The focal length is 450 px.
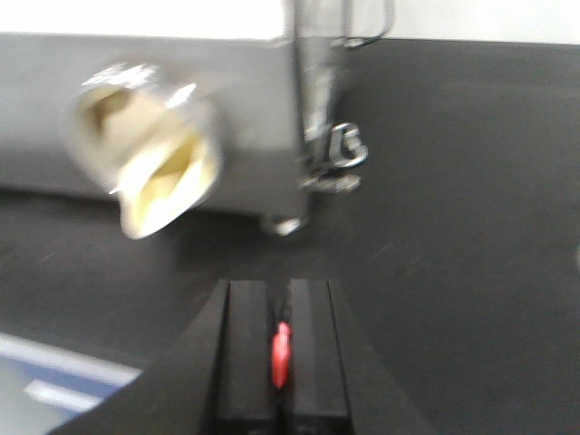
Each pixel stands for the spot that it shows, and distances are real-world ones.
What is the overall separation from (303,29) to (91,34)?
17.6cm

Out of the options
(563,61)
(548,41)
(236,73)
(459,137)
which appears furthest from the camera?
(548,41)

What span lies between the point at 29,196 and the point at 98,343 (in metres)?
0.27

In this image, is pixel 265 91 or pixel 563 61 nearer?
pixel 265 91

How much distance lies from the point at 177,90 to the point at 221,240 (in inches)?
7.10

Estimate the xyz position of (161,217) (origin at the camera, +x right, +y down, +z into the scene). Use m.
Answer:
(-0.107, 0.019, 0.408)

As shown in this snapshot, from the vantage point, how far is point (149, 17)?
353 mm

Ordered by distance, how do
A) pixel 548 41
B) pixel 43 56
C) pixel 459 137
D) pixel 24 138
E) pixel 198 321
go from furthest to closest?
pixel 548 41
pixel 459 137
pixel 24 138
pixel 43 56
pixel 198 321

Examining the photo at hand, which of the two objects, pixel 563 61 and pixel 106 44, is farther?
pixel 563 61

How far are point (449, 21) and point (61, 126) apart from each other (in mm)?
708

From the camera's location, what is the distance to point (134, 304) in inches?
17.22

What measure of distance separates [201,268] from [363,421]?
405 mm

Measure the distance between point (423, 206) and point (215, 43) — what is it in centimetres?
31.0

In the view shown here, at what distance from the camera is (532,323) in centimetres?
40.5

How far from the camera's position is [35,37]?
39.0 cm

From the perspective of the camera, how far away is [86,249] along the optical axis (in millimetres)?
496

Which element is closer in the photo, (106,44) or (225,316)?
(225,316)

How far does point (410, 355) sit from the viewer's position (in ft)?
1.29

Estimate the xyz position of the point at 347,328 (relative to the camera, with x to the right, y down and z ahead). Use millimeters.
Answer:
(15, 28, 97)

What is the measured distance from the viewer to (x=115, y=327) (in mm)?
419

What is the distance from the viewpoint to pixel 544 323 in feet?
1.32

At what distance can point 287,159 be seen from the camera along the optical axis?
1.427 feet

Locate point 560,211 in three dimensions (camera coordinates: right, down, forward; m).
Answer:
(0.315, 0.016, 0.504)
